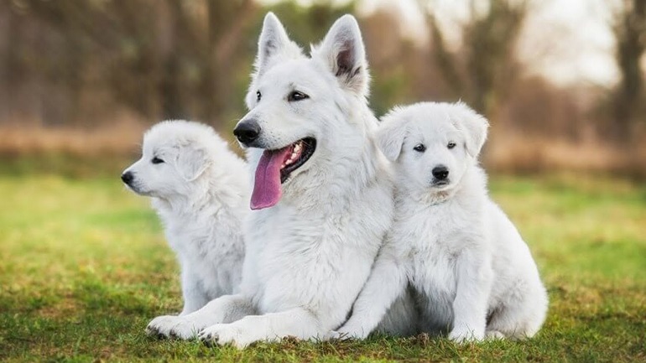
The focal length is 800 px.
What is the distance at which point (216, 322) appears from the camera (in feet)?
16.3

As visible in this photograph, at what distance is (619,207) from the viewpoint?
17.9 m

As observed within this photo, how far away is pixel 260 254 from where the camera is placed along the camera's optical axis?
5102mm

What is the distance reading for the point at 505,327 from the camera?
17.4ft

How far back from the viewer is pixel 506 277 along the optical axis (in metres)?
5.20

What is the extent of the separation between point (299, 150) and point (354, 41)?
2.56ft

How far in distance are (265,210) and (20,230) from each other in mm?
8700

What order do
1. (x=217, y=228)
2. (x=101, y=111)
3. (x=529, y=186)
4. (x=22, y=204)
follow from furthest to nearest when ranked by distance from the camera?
(x=101, y=111)
(x=529, y=186)
(x=22, y=204)
(x=217, y=228)

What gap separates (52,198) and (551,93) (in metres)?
25.7

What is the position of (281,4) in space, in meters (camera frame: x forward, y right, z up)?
(21.27, -1.10, 4.71)

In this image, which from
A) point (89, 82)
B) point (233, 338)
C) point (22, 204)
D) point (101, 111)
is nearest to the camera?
point (233, 338)

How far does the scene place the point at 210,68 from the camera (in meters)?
21.7

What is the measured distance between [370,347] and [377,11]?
28302 millimetres

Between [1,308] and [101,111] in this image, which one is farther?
[101,111]

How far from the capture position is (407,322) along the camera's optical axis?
204 inches

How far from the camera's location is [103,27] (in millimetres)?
22219

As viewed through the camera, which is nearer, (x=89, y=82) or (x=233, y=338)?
(x=233, y=338)

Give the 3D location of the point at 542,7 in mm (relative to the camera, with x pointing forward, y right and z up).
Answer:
(21844, 5995, 4768)

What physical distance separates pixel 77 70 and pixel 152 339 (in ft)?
69.1

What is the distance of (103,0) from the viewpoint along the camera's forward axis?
2206 cm

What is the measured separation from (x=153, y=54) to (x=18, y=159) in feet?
16.7

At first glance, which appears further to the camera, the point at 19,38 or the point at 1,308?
the point at 19,38

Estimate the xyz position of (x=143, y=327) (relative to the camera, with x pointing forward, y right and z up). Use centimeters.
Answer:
(562, -126, -103)
